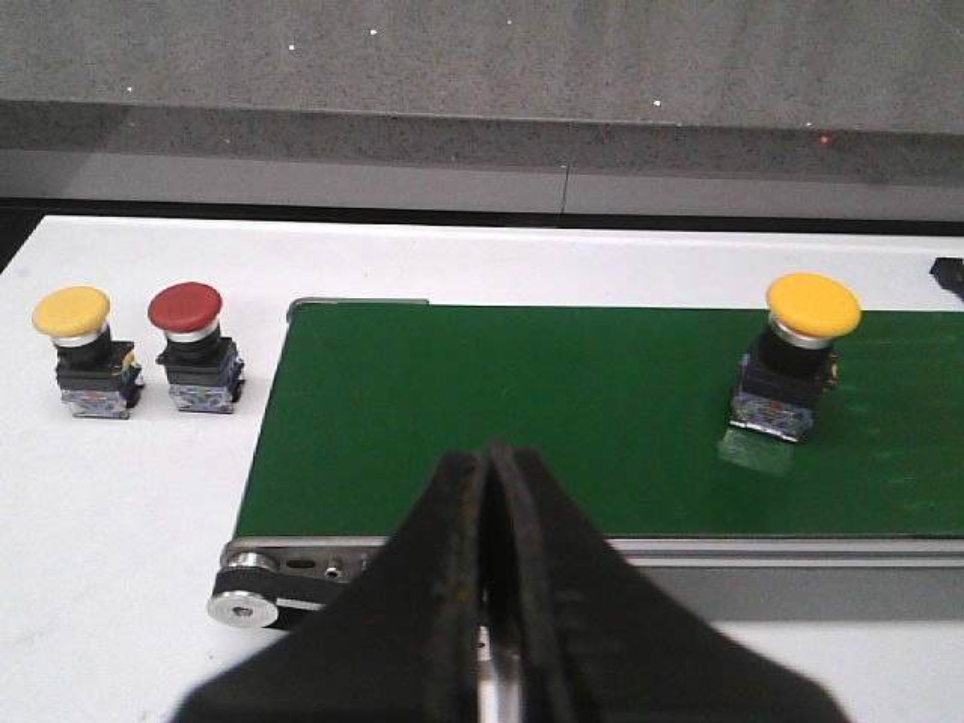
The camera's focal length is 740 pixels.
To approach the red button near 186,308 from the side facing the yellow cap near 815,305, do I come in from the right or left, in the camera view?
right
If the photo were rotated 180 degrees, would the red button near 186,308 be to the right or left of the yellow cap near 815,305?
right
